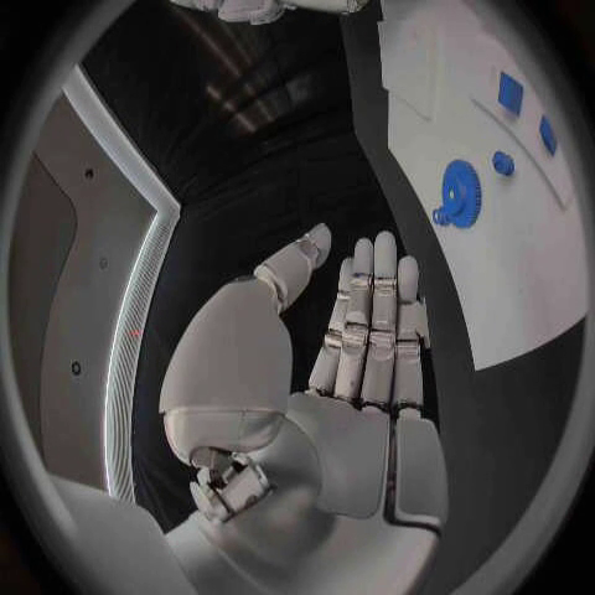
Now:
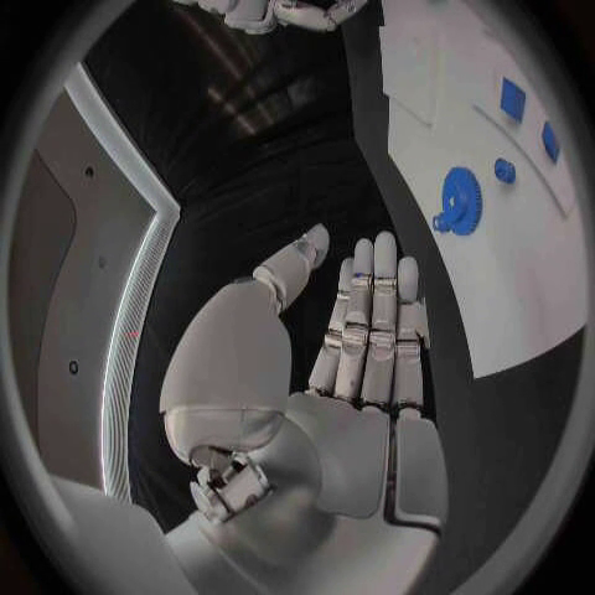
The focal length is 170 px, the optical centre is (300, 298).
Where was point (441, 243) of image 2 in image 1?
[442, 236]
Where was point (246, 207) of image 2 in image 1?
[246, 205]
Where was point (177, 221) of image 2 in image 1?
[178, 221]
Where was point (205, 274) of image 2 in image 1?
[206, 273]
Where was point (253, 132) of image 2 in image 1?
[253, 129]
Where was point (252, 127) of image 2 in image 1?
[251, 124]
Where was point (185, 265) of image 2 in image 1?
[186, 265]
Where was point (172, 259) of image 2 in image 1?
[173, 259]
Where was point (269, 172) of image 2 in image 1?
[269, 170]
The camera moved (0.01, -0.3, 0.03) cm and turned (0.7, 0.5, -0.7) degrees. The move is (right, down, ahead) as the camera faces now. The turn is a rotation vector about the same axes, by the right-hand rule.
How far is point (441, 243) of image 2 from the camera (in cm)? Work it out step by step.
In image 1: (442, 236)
Lens distortion: too large to triangulate
Depth by eye: about 18.1 cm
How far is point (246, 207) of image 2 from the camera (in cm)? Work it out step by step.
In image 1: (246, 205)
Lens distortion: too large to triangulate
Depth by eye: about 92.7 cm
